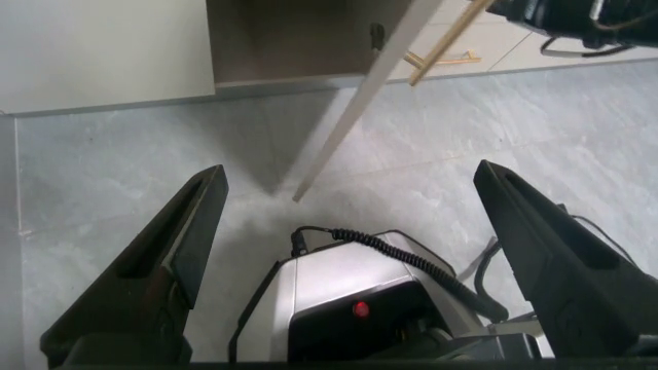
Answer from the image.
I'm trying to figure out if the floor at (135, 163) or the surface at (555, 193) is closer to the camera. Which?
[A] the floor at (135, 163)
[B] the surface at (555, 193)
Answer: A
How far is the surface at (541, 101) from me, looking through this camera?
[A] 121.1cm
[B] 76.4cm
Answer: A
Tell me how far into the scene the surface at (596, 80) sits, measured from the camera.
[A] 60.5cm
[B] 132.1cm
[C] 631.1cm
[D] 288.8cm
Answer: B
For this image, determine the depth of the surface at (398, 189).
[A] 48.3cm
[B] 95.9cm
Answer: B
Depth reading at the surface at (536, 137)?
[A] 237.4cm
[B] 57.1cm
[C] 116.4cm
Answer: C
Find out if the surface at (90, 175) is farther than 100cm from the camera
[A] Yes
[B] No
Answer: B
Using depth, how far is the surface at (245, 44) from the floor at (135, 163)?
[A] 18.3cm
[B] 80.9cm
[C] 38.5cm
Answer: C
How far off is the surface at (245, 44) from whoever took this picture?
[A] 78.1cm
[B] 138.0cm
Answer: A
